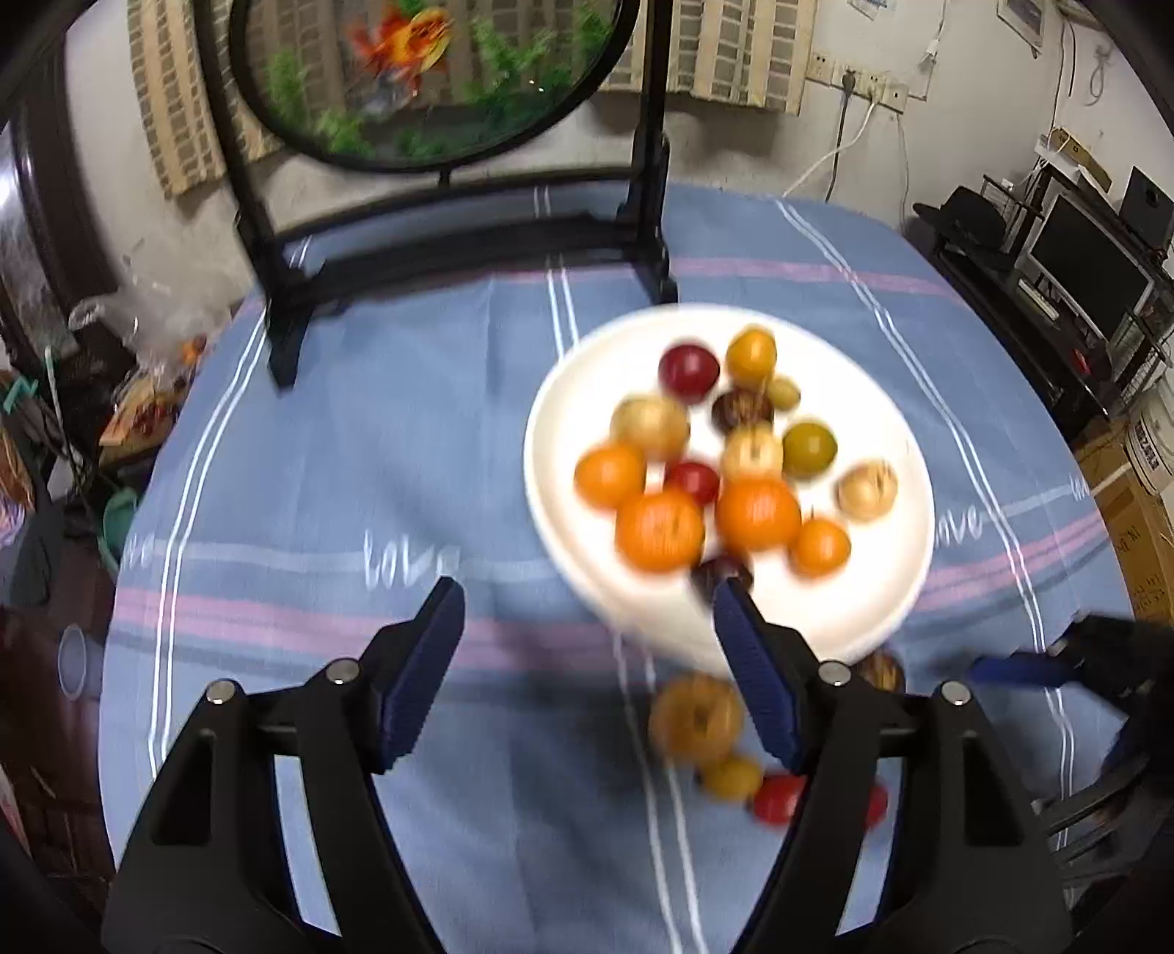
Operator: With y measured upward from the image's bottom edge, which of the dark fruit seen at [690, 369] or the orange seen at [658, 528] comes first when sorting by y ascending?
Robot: the orange
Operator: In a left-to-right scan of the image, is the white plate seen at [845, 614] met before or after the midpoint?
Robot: after
